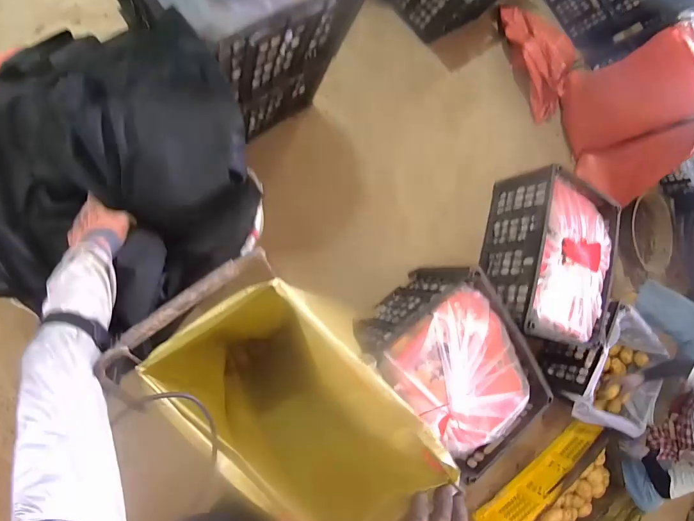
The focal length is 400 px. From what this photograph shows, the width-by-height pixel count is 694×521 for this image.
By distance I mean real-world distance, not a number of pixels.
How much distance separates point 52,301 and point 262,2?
504 mm

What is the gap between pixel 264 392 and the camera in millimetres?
826

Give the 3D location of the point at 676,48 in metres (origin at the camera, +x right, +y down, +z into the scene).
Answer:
(1.073, -0.713, 0.808)

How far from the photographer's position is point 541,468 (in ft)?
4.111

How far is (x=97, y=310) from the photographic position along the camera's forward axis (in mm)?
362

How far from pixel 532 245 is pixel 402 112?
1.865ft

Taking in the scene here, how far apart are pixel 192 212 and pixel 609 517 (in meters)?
2.149

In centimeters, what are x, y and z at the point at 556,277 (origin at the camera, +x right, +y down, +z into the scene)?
(59.5, 4.5, 101.3)

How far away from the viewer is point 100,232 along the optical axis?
440 mm

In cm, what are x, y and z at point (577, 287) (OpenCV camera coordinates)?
(68.0, 7.7, 102.7)

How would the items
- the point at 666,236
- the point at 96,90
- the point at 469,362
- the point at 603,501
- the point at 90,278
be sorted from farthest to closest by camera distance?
1. the point at 666,236
2. the point at 603,501
3. the point at 469,362
4. the point at 96,90
5. the point at 90,278

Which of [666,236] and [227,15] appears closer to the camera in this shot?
[227,15]

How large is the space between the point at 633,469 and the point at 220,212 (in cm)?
188.3

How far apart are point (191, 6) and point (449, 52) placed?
1.031 meters

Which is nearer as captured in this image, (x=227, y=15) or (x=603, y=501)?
(x=227, y=15)

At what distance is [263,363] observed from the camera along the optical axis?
0.947 meters

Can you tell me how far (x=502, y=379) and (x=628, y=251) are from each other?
3.522 ft

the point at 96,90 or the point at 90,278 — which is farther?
the point at 96,90

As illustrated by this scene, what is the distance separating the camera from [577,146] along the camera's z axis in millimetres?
1351

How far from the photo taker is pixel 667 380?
1166 mm

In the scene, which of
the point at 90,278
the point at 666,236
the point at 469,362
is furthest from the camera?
the point at 666,236

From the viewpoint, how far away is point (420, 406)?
0.888 metres

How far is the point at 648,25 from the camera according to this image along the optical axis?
118.3 centimetres
